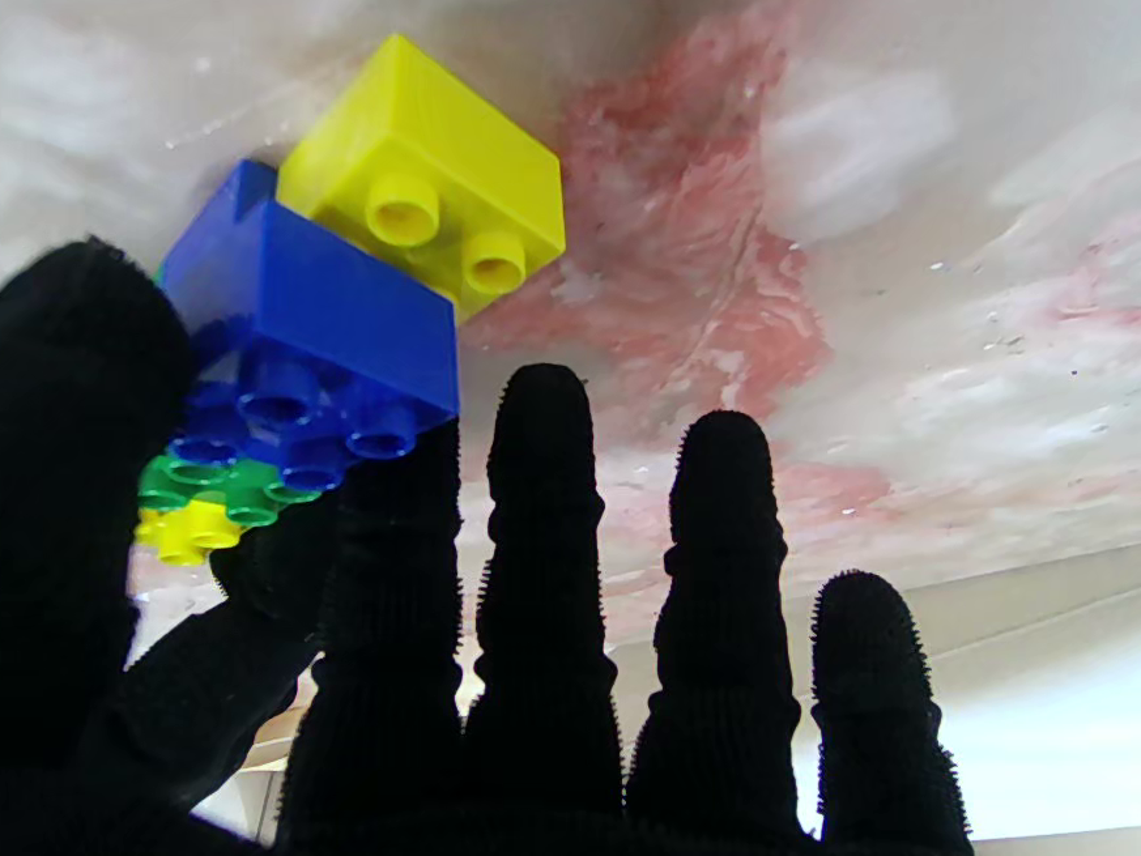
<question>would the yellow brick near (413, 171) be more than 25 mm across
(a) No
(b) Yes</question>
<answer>(b)</answer>
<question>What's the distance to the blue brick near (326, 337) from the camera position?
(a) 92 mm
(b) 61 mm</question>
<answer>(a)</answer>
